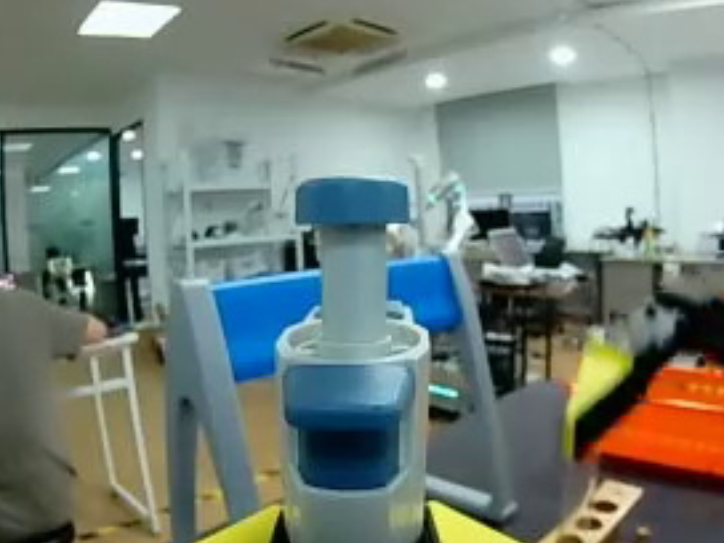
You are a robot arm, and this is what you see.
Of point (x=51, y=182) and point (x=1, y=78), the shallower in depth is point (x=1, y=78).
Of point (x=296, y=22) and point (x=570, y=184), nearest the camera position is point (x=296, y=22).
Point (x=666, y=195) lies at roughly 489 cm from the camera.
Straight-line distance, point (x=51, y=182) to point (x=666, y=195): 617 cm.
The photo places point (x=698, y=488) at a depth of 53 cm.
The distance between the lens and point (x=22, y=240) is 502 cm.
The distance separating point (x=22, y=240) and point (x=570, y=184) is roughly 568 cm.
